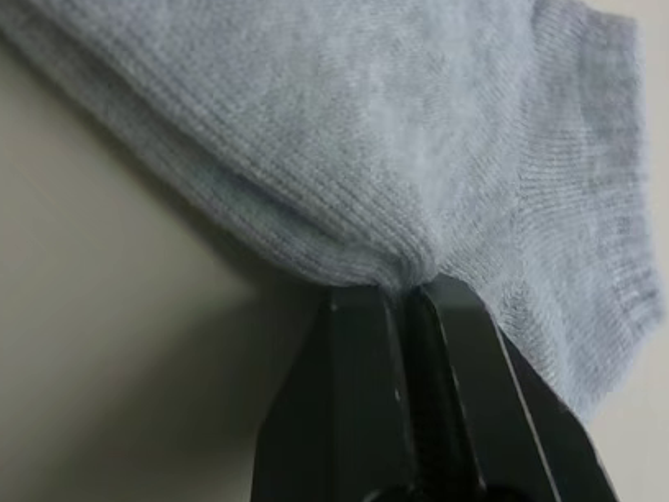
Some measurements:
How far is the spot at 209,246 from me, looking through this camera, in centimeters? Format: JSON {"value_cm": 7.7}
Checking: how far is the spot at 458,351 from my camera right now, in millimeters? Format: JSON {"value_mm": 74}
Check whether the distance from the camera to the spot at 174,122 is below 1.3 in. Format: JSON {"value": false}
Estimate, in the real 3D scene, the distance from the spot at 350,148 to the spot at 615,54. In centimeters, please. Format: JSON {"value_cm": 8.1}
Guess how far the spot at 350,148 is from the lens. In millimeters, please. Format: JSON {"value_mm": 78}
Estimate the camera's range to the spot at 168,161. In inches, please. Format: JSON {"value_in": 2.7}
